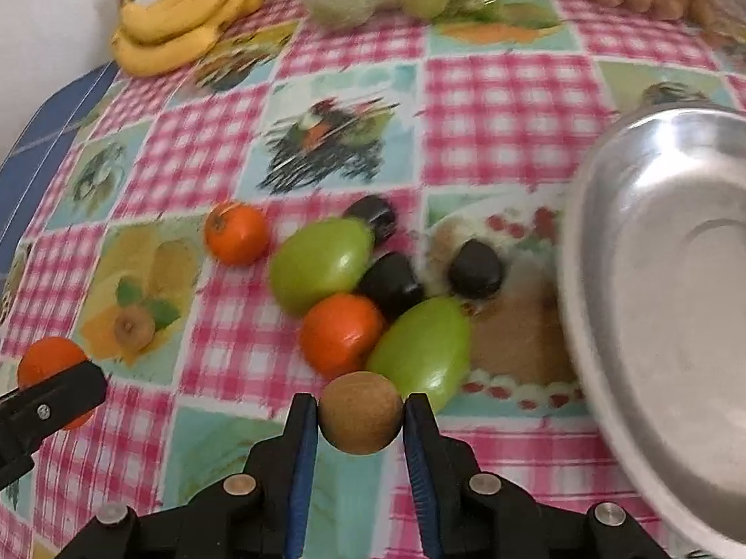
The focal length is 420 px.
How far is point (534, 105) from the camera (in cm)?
22.2
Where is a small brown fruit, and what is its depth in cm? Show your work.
Position in the image: (359, 403)
Endpoints: (360, 371), (360, 455)
Span in the image = 455 - 371 = 84 px
Actual span ≈ 2.4 cm
Distance = focal length × actual span / span in the image = 420 × 2.4 / 84 = 12.0 cm
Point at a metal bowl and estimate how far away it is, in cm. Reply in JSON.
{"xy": [692, 388], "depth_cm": 13.7}
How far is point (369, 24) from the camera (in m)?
0.30
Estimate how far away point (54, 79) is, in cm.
51.1
